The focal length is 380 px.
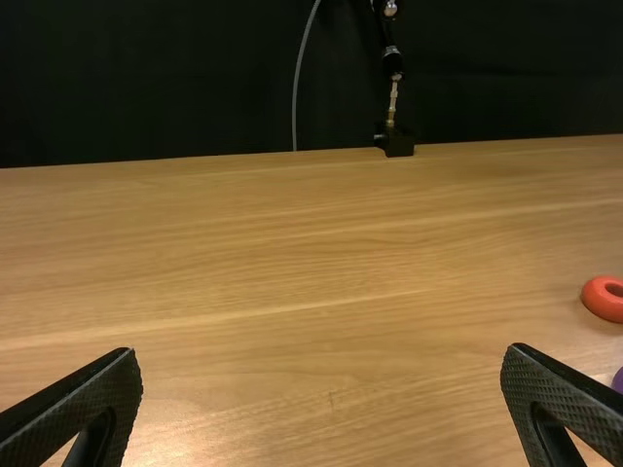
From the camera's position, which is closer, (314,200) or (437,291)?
(437,291)

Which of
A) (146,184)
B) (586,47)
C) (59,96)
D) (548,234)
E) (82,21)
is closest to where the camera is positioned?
(548,234)

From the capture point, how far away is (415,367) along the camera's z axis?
0.267 meters

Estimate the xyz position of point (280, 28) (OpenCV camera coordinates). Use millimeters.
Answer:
(-53, -317, 590)

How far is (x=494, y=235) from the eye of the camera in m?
0.415

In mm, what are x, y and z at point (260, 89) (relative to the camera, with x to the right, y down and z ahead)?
(-90, -236, 629)

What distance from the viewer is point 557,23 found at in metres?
0.685

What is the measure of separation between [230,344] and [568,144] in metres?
0.688

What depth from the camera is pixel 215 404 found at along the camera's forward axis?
240 mm

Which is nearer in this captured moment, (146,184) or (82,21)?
(146,184)

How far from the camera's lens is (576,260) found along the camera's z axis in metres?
0.379

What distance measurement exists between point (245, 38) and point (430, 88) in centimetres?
34.3

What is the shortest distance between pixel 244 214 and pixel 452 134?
0.507m

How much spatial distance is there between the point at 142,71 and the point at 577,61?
2.591 feet

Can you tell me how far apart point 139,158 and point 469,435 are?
617 millimetres

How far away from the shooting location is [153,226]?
1.356ft

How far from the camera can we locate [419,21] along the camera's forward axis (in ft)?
2.108

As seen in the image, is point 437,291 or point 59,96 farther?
point 59,96

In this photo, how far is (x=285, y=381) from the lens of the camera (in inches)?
10.05

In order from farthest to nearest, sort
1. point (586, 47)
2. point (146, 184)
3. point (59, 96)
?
point (586, 47), point (59, 96), point (146, 184)

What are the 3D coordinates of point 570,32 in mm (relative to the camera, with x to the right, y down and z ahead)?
(474, -369, 698)

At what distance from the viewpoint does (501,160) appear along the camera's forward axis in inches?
23.65

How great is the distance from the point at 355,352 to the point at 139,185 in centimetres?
36.8
